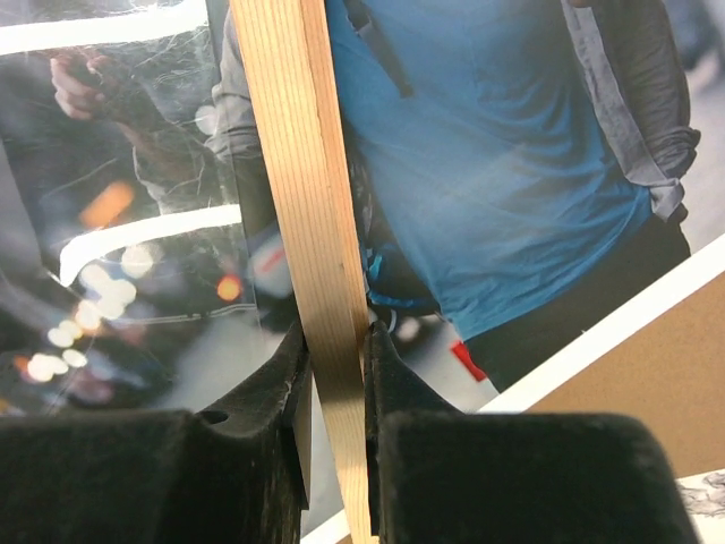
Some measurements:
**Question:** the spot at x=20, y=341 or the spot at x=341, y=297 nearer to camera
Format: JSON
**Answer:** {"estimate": "spot at x=341, y=297"}

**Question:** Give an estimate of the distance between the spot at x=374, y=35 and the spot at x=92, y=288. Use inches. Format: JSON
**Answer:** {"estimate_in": 4.7}

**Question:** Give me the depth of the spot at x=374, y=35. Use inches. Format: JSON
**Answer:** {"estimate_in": 4.6}

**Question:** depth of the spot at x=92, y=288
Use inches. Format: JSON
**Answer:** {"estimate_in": 5.7}

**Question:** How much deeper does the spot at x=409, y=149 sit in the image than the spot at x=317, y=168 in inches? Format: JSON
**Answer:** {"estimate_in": 0.9}

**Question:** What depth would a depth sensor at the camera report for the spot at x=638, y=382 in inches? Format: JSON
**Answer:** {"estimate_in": 7.5}

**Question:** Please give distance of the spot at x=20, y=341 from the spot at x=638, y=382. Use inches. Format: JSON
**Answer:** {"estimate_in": 9.5}

